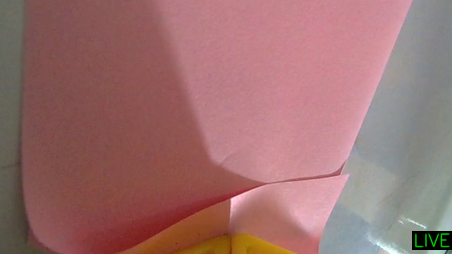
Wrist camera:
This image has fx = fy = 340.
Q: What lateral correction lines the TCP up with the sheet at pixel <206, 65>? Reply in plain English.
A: The side offset from the fingertips to the sheet at pixel <206, 65> works out to 0.5 cm to the left.
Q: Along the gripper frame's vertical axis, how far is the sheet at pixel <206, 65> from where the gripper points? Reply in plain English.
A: In the tool frame, the up-or-down offset from the tool line to the sheet at pixel <206, 65> is 5.4 cm up.
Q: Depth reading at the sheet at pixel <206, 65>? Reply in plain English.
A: The distance between the camera and the sheet at pixel <206, 65> comes out to 6.4 cm.
